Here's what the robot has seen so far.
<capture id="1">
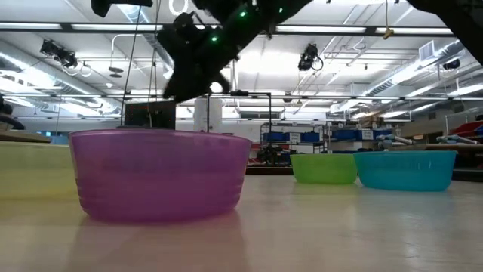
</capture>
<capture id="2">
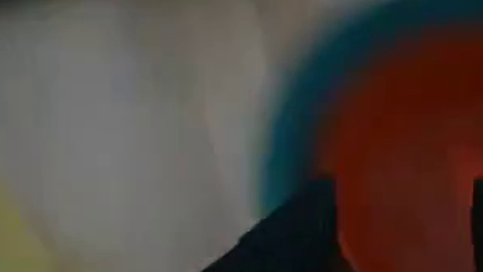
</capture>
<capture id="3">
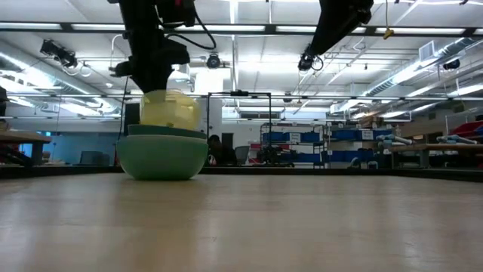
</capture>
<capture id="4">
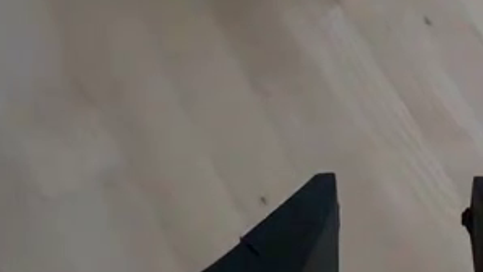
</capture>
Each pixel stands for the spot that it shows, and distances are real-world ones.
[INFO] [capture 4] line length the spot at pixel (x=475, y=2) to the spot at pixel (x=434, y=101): 0.095 m
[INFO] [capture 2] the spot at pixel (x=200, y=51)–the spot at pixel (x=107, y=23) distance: 0.067 m
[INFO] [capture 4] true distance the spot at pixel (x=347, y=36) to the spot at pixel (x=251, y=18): 0.067 m
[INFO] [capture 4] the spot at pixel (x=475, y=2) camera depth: 0.377 m
